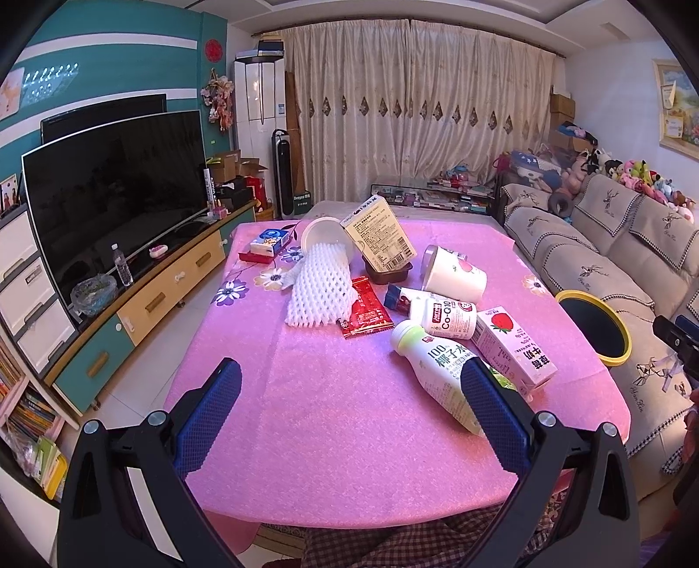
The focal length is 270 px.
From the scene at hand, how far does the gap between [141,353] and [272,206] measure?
1821 millimetres

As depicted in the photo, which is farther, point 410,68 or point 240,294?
point 410,68

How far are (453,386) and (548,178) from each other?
2500 mm

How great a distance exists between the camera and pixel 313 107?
2.408 m

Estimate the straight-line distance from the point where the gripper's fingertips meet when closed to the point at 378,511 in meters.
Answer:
0.150

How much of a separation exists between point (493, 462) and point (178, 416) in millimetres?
254

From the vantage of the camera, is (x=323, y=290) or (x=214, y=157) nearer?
(x=323, y=290)

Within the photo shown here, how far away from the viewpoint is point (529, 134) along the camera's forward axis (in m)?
2.046

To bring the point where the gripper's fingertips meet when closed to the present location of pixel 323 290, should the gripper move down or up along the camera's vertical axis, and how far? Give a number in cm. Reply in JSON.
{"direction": "up", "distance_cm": 3.1}

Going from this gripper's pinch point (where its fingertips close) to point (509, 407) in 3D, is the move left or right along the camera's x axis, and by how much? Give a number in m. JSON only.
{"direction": "right", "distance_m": 0.054}

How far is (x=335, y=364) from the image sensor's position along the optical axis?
29.4 cm

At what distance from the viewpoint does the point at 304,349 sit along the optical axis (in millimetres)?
311

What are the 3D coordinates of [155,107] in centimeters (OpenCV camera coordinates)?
(-132.5, -125.0, 117.3)

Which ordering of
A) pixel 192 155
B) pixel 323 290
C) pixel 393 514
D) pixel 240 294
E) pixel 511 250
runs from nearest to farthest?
pixel 393 514 < pixel 323 290 < pixel 240 294 < pixel 511 250 < pixel 192 155

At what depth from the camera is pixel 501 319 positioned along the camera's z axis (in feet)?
0.950

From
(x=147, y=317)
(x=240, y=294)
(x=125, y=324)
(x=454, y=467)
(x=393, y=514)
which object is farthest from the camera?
(x=147, y=317)

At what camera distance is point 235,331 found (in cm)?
33.5

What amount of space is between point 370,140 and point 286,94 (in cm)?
103.6

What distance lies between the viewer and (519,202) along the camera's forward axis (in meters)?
1.788

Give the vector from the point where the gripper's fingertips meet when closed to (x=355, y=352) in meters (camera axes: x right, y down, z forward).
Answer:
(0.011, 0.040, 0.178)

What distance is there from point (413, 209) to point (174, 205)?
2027mm

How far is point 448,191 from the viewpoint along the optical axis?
8.038 feet

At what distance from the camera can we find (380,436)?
22.0 cm

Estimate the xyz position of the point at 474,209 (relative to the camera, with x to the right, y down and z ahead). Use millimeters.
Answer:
(1238, -760, 2332)

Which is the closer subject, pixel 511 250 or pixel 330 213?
pixel 511 250

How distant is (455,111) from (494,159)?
0.669 meters

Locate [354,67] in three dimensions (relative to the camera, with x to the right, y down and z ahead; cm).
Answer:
(8.3, -229.3, 210.5)
